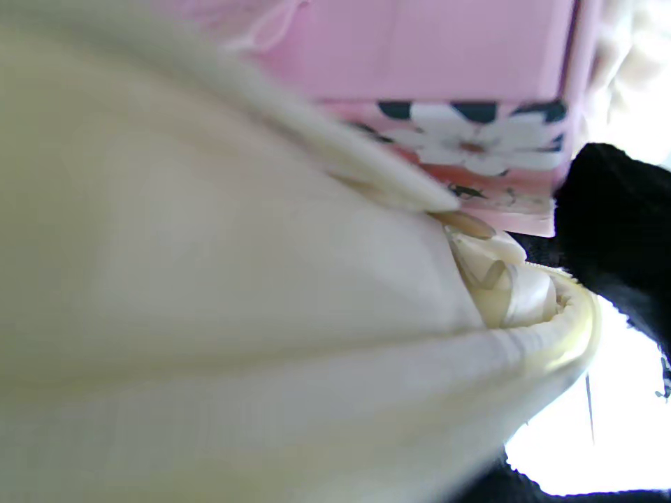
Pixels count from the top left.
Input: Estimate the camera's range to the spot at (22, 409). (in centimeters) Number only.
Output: 5.1
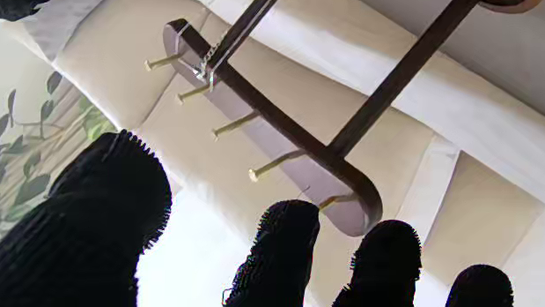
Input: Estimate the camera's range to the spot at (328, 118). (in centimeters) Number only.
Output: 57.5
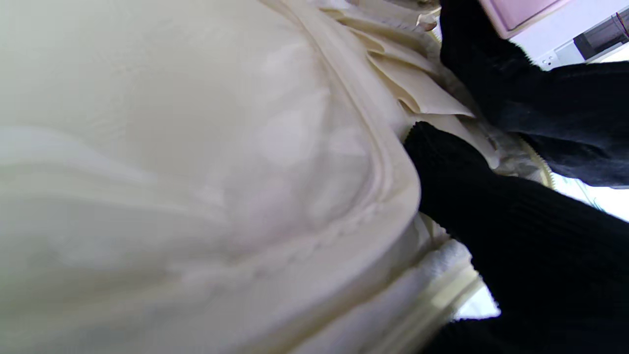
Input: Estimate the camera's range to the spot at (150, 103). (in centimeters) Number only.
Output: 7.2
